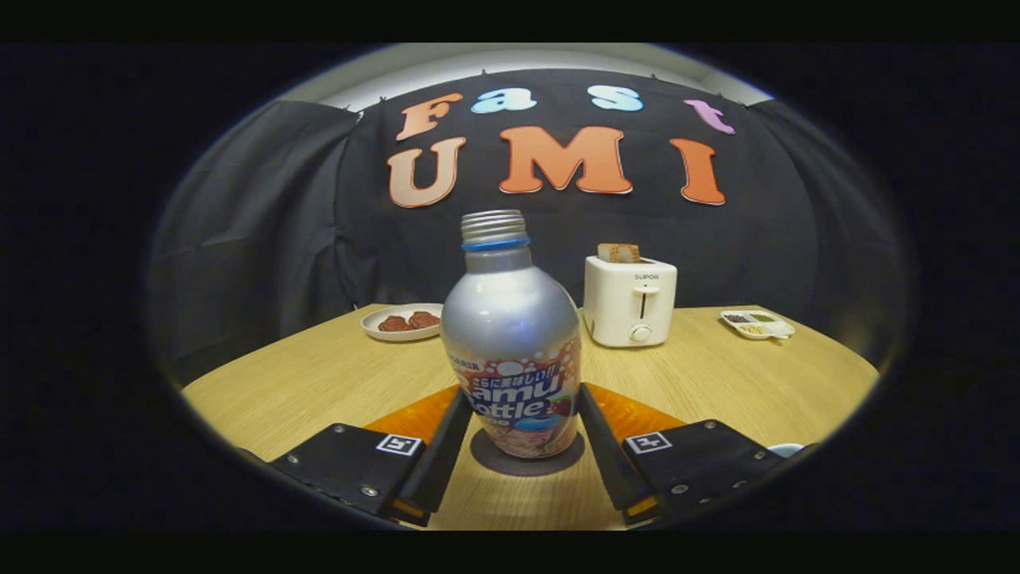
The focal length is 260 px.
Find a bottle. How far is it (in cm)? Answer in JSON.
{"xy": [511, 325], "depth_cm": 10.0}
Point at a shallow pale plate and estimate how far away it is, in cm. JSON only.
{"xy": [405, 309], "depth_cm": 65.5}
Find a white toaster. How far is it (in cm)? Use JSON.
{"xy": [628, 288], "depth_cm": 39.5}
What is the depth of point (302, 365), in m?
0.358
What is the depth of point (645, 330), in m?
0.397
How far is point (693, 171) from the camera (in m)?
0.601
